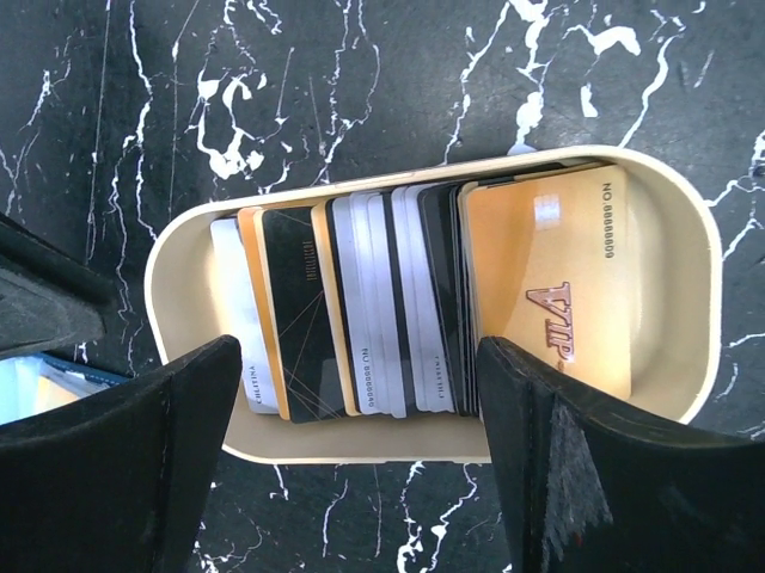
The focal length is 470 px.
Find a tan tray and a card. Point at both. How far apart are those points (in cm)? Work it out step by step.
Tan tray: pixel (673, 229), depth: about 15.0 cm
Card: pixel (548, 235), depth: about 14.2 cm
Gap in the image plane: about 4.4 cm
Depth gap = 15.0 - 14.2 = 0.8 cm
Straight-line distance = sqrt(gap in the image plane^2 + depth gap^2) = sqrt(4.4^2 + 0.8^2) = 4.5 cm
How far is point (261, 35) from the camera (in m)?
0.180
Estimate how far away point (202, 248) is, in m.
0.189
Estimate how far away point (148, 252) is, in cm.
21.9
